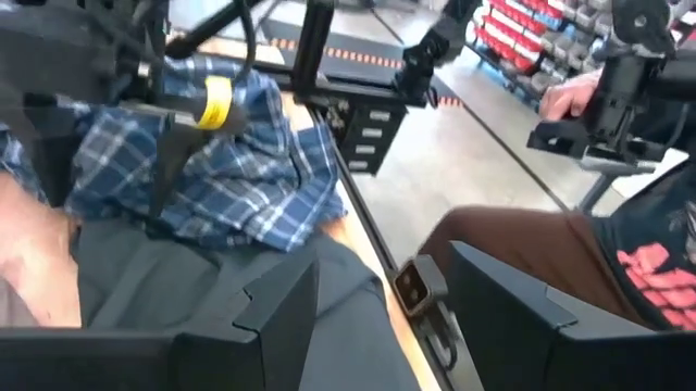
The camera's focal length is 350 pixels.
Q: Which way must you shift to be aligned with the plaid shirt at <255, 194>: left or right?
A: left
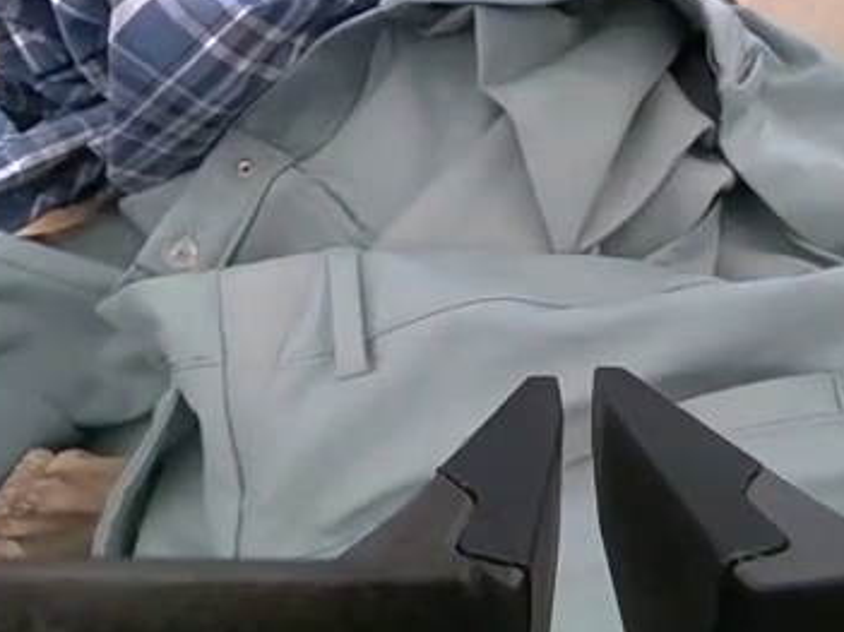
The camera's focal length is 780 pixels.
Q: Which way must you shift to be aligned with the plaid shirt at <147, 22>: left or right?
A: left
